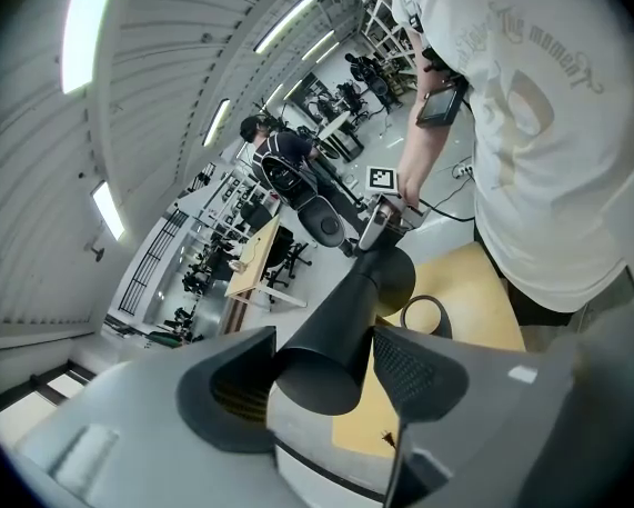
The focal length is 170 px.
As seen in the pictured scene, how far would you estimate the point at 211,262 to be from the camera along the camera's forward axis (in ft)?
7.562

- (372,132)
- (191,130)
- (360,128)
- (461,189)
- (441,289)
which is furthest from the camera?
(360,128)

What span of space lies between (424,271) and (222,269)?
101.66 inches

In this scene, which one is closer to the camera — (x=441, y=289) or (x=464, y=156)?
(x=441, y=289)

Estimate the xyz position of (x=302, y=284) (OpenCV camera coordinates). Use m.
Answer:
(-0.208, 0.432, 2.378)

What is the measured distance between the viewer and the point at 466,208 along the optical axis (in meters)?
1.212

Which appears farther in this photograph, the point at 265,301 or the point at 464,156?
the point at 265,301

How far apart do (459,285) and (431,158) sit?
1.253 ft

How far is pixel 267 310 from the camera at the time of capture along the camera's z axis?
2.688m

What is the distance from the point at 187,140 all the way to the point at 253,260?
3000 mm

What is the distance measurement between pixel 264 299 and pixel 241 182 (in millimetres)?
3348

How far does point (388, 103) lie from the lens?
3.171 meters

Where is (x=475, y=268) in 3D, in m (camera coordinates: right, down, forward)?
(0.490, 0.051, 0.397)

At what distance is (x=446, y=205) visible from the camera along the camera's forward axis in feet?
4.547

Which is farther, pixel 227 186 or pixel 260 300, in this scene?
pixel 227 186

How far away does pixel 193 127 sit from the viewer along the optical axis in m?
2.216

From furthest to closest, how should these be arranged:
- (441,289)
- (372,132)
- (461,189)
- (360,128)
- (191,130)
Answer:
1. (360,128)
2. (372,132)
3. (191,130)
4. (461,189)
5. (441,289)

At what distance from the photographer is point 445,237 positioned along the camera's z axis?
4.228 ft

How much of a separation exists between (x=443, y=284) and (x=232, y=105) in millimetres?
5079

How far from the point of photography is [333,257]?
216.6cm

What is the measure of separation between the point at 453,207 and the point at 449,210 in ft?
0.191

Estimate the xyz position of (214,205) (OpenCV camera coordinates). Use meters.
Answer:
(-2.681, -1.253, 3.895)

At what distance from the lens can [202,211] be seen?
3.711 meters
